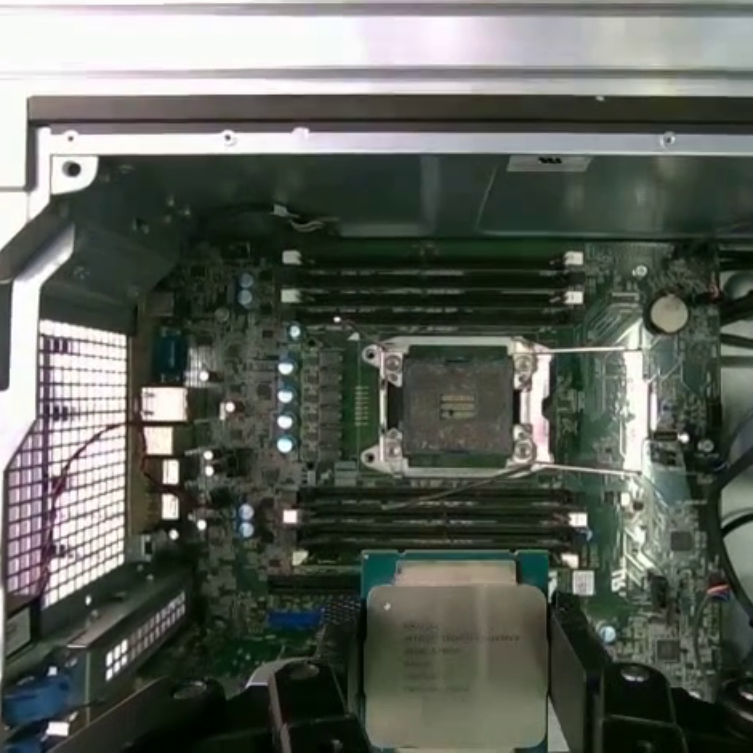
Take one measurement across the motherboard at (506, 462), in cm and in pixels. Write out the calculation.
Physical size ≈ 29.4 cm
Opposite edges: (147, 457), (707, 466)
Size in pixels = √((707 − 147)² + (466 − 457)²) = 560 px
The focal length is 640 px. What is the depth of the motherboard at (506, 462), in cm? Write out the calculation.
Depth = focal length × physical size ÷ size in pixels = 640 × 29.4 ÷ 560 = 33.6 cm
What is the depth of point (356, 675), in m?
0.136
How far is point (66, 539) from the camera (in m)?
0.252
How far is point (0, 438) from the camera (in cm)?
20.4
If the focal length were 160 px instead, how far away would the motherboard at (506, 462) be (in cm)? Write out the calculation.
Depth = focal length × physical size ÷ size in pixels = 160 × 29.4 ÷ 560 = 8.4 cm
